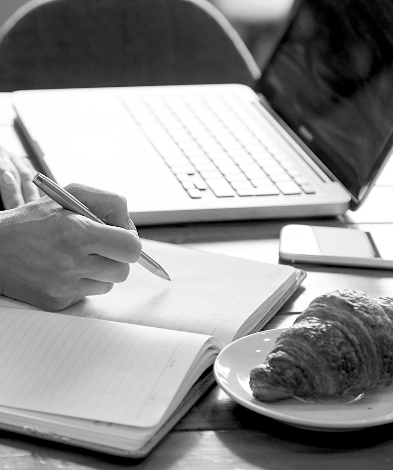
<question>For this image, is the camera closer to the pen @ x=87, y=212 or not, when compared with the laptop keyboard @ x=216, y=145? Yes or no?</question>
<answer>yes</answer>
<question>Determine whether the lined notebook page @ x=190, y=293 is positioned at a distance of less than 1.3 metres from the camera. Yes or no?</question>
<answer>yes</answer>
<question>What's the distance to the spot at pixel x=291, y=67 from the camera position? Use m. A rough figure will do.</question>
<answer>The estimated depth of the spot at pixel x=291, y=67 from the camera is 1.08 metres.</answer>
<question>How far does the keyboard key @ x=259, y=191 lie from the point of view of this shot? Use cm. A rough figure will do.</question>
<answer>The keyboard key @ x=259, y=191 sits 87 centimetres from the camera.</answer>
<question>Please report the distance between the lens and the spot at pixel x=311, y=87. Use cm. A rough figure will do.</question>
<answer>Along the camera's viewing axis, the spot at pixel x=311, y=87 is 101 centimetres out.</answer>
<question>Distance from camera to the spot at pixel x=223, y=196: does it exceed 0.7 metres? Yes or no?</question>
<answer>yes</answer>
